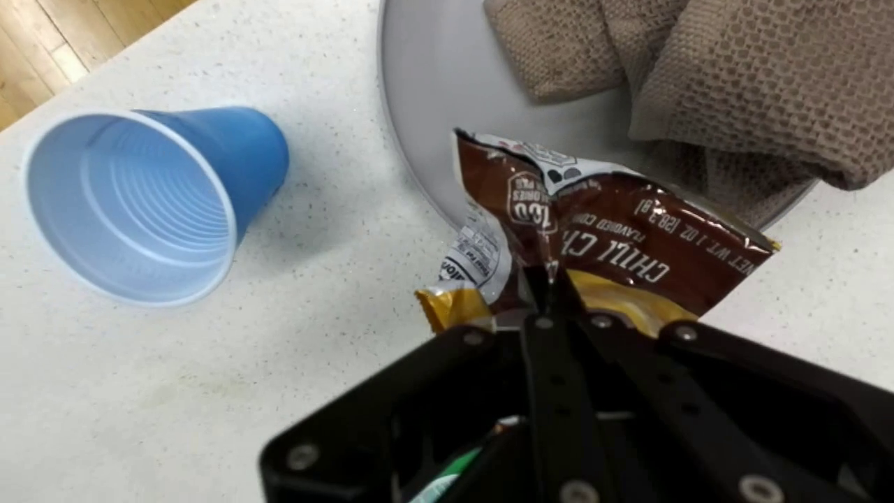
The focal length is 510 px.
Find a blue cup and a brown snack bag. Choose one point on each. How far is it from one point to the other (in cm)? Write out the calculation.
Blue cup: pixel (154, 182), depth: about 28.6 cm
Brown snack bag: pixel (656, 256), depth: about 16.5 cm
Gap in the image plane: about 23.6 cm
Depth gap = 28.6 - 16.5 = 12.1 cm
Total distance = sqrt(gap in the image plane^2 + depth gap^2) = sqrt(23.6^2 + 12.1^2) = 26.5 cm
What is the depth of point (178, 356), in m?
0.397
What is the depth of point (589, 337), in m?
0.117
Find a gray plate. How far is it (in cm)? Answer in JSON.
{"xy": [451, 88], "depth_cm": 29.8}
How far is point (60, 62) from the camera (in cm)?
118.0
